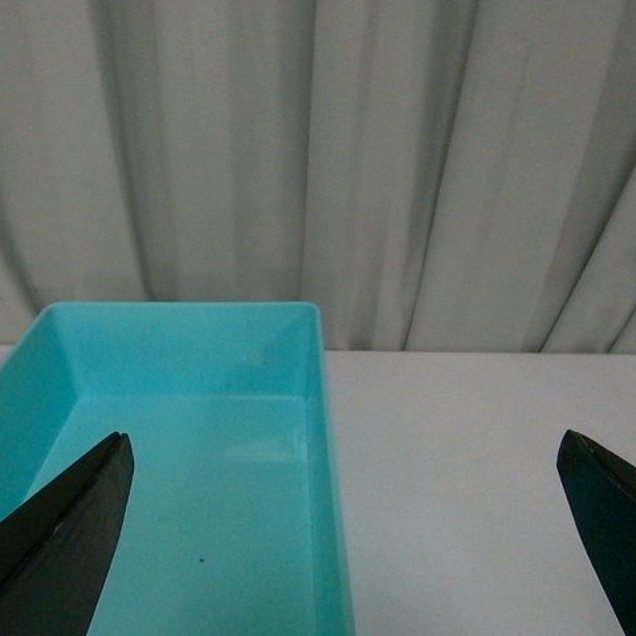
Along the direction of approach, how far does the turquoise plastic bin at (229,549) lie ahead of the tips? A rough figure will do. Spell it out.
sixteen centimetres
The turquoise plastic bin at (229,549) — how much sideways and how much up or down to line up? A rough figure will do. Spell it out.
left: five centimetres and down: twenty-five centimetres
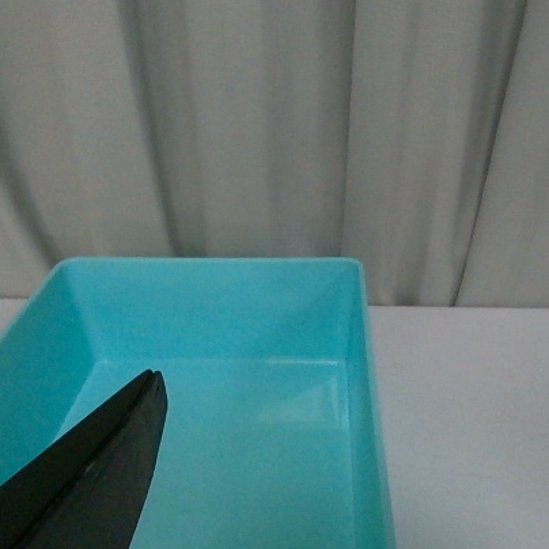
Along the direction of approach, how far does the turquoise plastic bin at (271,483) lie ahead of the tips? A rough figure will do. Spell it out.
seventeen centimetres
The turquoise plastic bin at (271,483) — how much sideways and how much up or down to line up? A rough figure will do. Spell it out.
left: five centimetres and down: twenty-five centimetres
